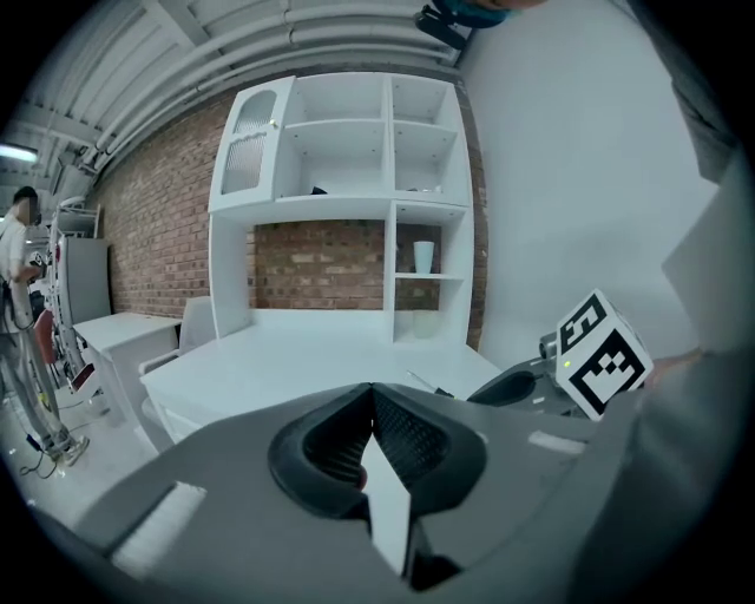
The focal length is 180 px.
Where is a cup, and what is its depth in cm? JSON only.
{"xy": [424, 255], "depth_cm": 66.9}
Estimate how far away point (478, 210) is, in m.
0.88
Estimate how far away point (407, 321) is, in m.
0.83
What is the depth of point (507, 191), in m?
0.70
